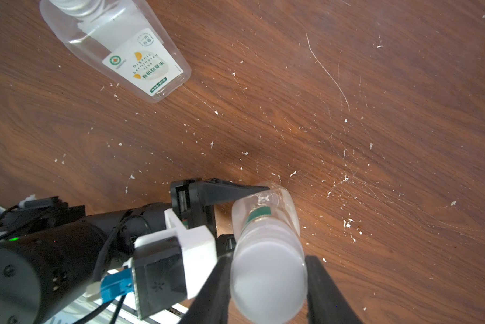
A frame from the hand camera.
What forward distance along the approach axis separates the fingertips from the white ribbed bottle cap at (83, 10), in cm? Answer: 12.7
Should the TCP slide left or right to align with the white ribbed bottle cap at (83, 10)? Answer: left
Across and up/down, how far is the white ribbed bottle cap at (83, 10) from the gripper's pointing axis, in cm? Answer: left: 15.2, up: 12.7
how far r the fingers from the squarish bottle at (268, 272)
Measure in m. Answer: 0.015
